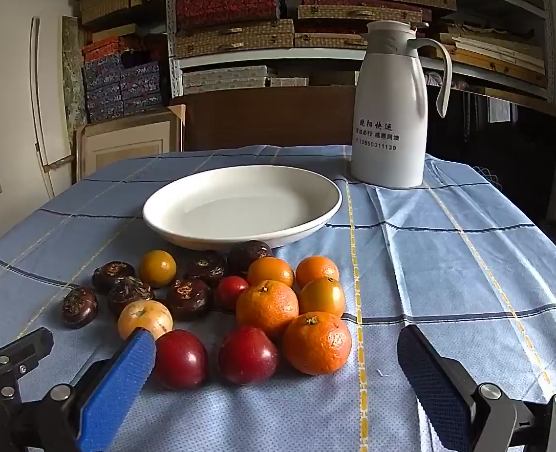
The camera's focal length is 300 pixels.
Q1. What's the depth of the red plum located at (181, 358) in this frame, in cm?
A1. 16

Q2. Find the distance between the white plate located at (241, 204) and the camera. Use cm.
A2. 43

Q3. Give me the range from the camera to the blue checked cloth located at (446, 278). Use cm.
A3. 27

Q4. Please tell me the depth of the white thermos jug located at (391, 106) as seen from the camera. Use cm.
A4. 44

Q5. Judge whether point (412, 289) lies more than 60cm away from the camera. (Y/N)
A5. N.

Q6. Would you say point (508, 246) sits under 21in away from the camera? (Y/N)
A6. Y.

